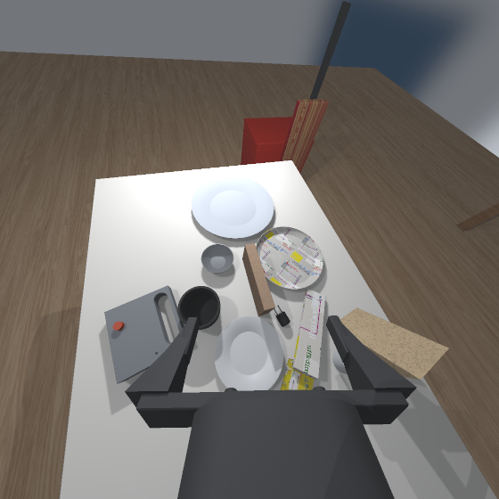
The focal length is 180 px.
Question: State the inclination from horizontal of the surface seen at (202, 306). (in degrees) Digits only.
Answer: 0

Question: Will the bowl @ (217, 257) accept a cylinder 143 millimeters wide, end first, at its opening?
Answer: no

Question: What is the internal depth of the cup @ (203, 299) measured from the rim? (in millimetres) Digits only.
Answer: 56

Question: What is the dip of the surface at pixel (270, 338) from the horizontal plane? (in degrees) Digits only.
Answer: 23

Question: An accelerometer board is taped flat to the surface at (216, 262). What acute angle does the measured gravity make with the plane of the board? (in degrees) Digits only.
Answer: 89

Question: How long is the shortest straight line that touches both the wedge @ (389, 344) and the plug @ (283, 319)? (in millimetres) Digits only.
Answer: 110

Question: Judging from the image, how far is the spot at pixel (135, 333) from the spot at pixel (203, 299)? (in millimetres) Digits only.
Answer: 145

